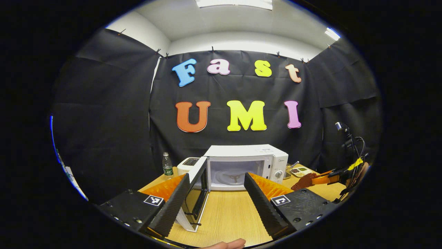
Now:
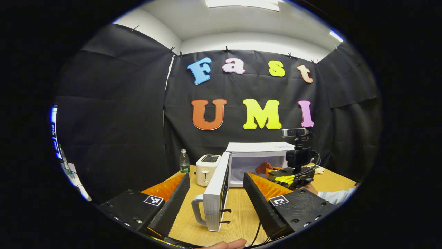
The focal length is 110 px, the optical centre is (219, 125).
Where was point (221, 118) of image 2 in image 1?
[204, 120]
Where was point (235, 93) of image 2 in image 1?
[219, 95]
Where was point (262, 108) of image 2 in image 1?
[247, 110]
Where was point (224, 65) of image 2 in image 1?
[209, 66]
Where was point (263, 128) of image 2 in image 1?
[248, 130]
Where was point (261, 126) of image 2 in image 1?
[245, 128]
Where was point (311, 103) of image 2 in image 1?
[299, 104]
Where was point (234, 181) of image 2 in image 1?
[216, 184]
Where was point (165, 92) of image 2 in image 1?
[151, 95]
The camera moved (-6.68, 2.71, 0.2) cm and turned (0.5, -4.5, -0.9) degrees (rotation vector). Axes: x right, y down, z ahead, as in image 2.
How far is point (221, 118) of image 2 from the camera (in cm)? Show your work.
Match in image 1: (204, 120)
Lens distortion: small
Corrected for the turn = (204, 120) rotated by (-0.5, 4.5, 0.9) degrees = (213, 121)
Shift in x = 213 - 221 = -8 px, too small to triangulate
Depth by eye ≈ 95.6 cm
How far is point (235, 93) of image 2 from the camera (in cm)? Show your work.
Match in image 1: (219, 95)
Lens distortion: too large to triangulate
Depth by eye ≈ 97.5 cm
